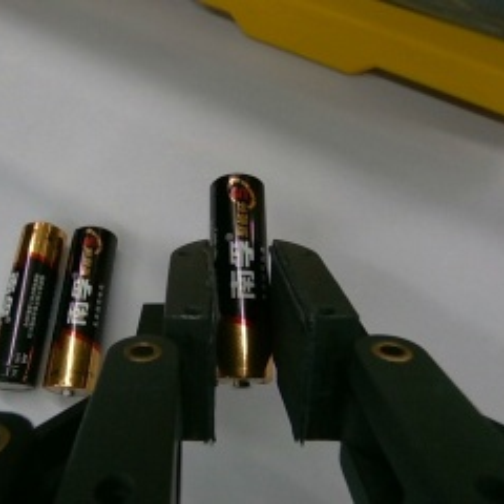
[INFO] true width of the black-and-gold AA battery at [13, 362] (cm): 1.4
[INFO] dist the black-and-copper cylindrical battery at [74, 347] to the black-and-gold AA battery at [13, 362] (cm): 1.7
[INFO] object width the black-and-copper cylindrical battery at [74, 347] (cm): 1.3
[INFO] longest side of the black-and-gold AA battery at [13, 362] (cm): 4.9
